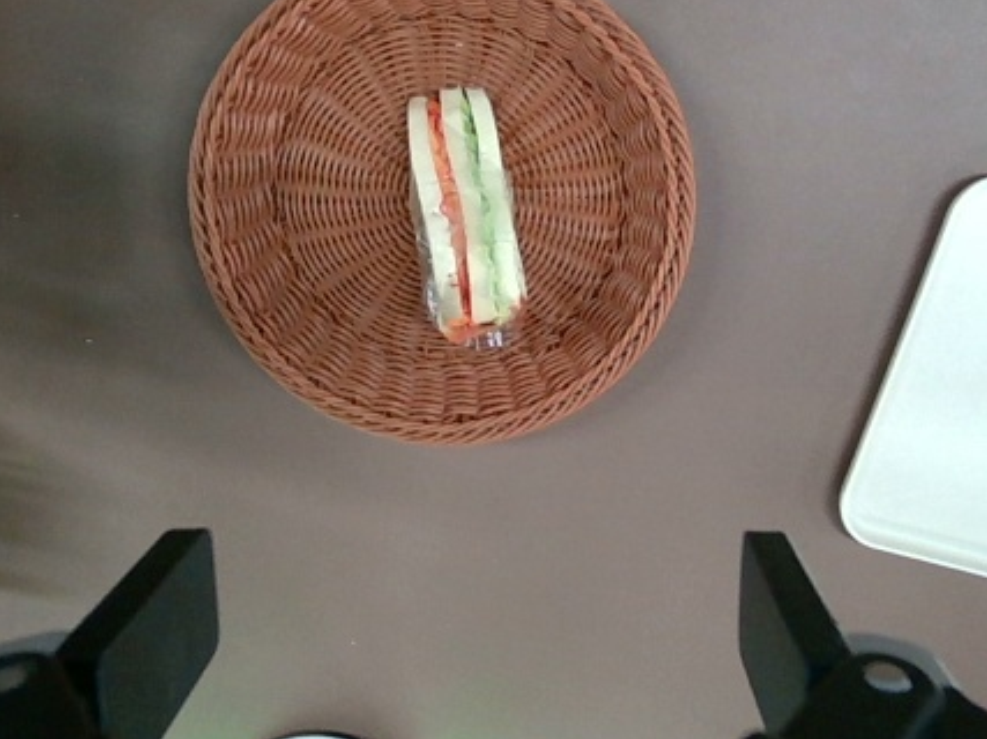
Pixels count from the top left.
- which direction should the robot hand go, and how much, to face the sandwich straight on
Report lengths in mm. Answer in JSON. Positive means left and up.
- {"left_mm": 34, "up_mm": 23}
- How far forward is the sandwich, measured from the fingertips along where the gripper points in mm? Answer in JSON.
- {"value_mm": 332}
- How far across, left or right, is the basket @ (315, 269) from the jaws in mm? Answer in JSON. Use signs: + is left.
- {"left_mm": 137}
- fingertips to the basket, forward component along the gripper's pointing direction only in mm? Answer in JSON.
- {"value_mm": 413}
